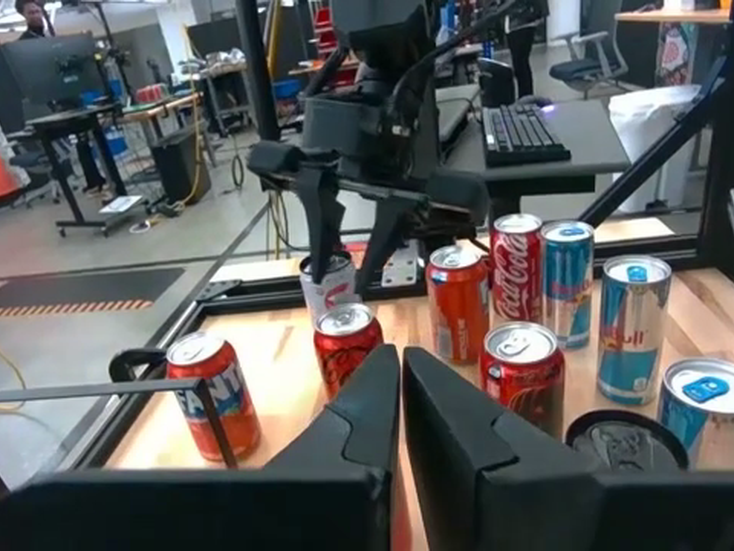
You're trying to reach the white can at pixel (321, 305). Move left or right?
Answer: left
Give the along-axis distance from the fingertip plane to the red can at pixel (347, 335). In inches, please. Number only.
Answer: 11.8
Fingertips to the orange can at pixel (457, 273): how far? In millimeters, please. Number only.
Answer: 420
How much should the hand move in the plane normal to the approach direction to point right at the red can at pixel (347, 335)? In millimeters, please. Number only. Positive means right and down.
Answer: (-17, 140)
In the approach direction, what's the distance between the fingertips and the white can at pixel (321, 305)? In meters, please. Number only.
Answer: 0.358
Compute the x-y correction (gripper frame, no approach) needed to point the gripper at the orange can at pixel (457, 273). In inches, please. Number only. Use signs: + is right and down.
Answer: (3.8, 4.5)
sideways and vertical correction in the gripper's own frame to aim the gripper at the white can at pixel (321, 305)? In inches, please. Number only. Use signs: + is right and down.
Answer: (-1.7, 5.4)
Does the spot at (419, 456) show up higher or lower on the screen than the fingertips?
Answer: lower
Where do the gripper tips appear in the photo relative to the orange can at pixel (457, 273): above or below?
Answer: below
